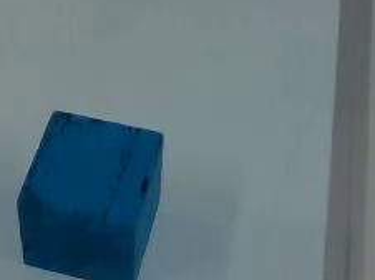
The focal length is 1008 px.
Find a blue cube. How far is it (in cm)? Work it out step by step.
Pixel: (90, 201)
Edges: (70, 276), (108, 122)
Size in pixels = sqrt((108 - 70)**2 + (276 - 122)**2) = 159 px
True size ~ 6.7 cm
Distance = focal length * true size / size in pixels = 1008 * 6.7 / 159 = 42.5 cm
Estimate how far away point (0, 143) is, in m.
0.474
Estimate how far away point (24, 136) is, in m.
0.476
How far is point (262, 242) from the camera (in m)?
0.437
